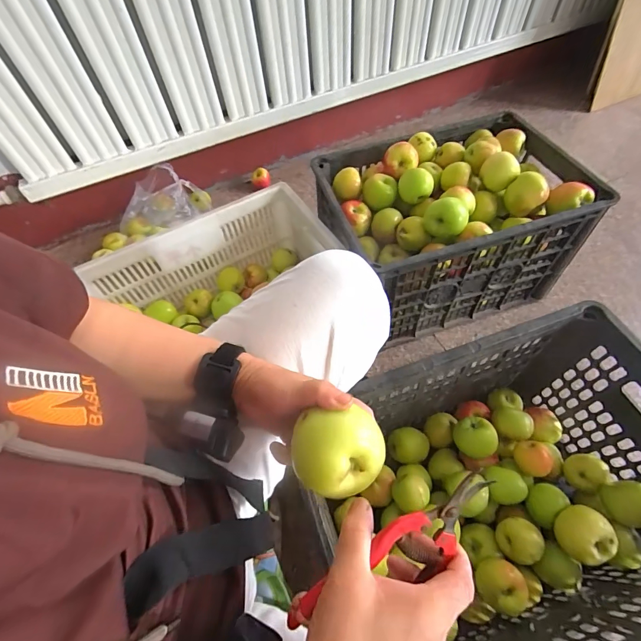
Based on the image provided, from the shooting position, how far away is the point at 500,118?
0.801 meters

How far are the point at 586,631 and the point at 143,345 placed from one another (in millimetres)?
565

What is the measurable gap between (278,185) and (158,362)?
21.02 inches

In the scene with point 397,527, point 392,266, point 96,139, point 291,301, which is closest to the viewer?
point 397,527

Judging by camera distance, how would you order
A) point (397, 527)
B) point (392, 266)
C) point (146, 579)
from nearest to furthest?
point (146, 579)
point (397, 527)
point (392, 266)

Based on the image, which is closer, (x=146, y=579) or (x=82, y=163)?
(x=146, y=579)

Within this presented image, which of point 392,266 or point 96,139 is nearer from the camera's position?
point 392,266

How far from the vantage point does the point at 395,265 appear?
0.582m

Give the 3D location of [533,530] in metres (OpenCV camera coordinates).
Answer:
(0.310, 0.307, 0.519)

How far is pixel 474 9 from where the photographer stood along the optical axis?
3.673ft

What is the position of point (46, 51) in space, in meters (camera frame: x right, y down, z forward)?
(-0.603, -0.591, 0.782)

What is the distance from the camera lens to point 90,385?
0.736ft

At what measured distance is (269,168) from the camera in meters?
1.227

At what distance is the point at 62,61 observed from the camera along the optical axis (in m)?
0.803

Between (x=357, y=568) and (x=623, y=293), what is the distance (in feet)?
3.345

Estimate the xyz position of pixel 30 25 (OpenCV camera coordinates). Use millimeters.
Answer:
(-606, -618, 745)

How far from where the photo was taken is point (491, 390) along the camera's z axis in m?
0.712

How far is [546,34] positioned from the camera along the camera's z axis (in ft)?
3.863

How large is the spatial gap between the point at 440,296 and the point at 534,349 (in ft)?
0.688

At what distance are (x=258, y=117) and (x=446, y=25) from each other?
681mm

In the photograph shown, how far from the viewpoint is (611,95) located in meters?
1.270

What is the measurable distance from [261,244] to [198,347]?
55.7cm
